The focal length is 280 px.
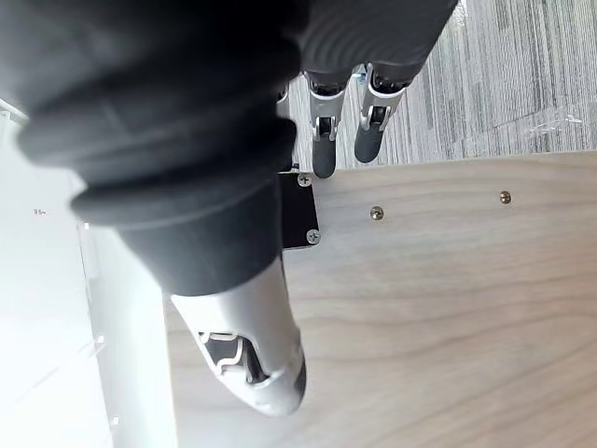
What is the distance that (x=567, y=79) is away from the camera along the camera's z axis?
61.7cm

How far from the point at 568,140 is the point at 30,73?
0.917m

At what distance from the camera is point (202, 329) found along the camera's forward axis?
0.069 meters

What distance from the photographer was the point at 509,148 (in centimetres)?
76.3

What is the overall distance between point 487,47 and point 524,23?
107 millimetres

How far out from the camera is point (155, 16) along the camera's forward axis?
3.7 centimetres

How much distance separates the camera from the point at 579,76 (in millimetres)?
593

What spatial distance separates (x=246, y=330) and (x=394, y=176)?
164 millimetres

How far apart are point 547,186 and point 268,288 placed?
253 mm

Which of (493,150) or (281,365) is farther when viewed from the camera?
(493,150)

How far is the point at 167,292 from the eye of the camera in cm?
6.3

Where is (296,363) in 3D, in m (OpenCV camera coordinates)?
(0.002, 0.037, 0.081)

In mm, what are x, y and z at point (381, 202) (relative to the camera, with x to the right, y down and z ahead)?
(63, -23, 191)

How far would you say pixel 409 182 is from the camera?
0.647 ft

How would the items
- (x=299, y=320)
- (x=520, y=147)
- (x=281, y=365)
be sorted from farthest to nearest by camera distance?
(x=520, y=147) → (x=299, y=320) → (x=281, y=365)

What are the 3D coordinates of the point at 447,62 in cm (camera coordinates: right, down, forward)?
(52.0, -57.1, 92.8)

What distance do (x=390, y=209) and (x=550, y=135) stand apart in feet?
2.501

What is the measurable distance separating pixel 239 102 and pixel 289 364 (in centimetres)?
6.7

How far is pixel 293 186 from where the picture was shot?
18.3 cm

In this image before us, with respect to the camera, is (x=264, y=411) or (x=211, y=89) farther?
(x=264, y=411)

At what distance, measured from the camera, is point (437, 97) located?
985 millimetres

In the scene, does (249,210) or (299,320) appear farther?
(299,320)

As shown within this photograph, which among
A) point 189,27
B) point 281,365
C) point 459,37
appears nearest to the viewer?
point 189,27
